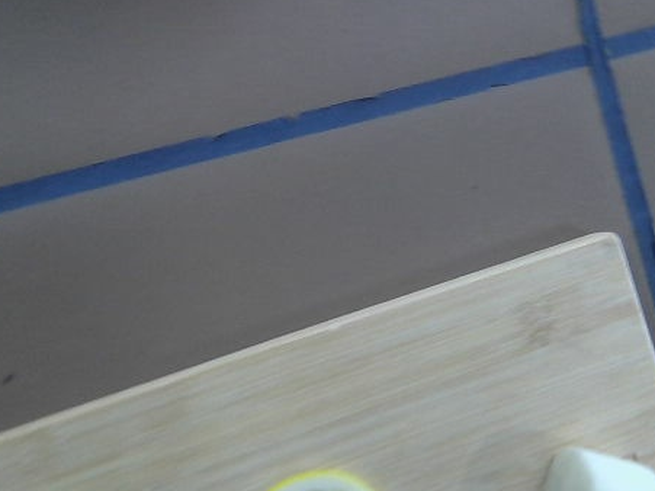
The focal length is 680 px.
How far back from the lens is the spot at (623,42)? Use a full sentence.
From the viewpoint of this photo, the spot at (623,42) is 0.297 meters away.

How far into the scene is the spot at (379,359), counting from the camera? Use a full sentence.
From the viewpoint of this photo, the spot at (379,359) is 0.261 meters away.

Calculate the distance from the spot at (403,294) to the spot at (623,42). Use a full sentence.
The real-world distance between the spot at (403,294) and the spot at (623,42) is approximately 0.148 meters.

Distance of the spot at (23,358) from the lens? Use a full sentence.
The scene depth at the spot at (23,358) is 0.261 meters.

